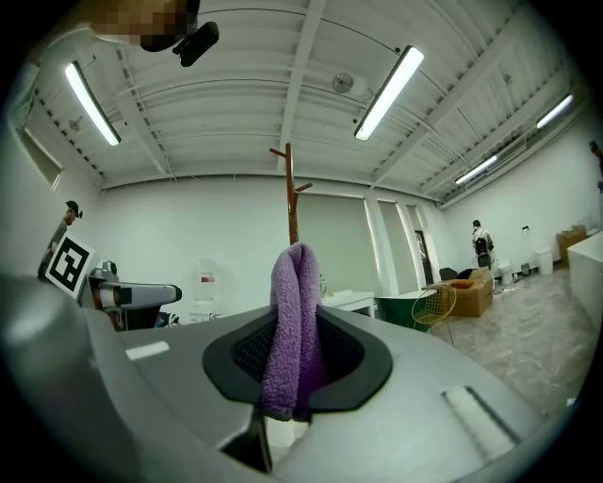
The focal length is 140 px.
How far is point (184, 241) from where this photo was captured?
160.4 centimetres

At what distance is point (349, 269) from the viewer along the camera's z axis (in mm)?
2098

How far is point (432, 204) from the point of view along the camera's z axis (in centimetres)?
314.6

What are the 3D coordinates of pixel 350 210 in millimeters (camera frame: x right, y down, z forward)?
(871, -470, 2489)

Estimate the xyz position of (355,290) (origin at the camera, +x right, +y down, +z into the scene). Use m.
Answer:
(0.818, 0.813, 2.020)

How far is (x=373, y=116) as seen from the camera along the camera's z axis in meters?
1.114

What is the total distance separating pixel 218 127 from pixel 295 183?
4.647 feet

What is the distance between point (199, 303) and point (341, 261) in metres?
1.939

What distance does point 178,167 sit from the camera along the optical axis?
66.74 inches

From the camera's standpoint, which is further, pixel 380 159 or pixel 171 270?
pixel 380 159

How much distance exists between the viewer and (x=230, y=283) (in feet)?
5.274

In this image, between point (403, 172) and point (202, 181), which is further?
point (403, 172)

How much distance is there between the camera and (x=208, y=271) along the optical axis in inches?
55.87

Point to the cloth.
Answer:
[296, 325]

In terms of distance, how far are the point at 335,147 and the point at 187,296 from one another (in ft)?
9.434

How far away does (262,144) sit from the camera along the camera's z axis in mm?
1744

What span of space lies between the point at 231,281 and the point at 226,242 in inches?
19.93

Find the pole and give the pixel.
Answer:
[290,197]

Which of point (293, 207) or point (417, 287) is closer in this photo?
point (293, 207)
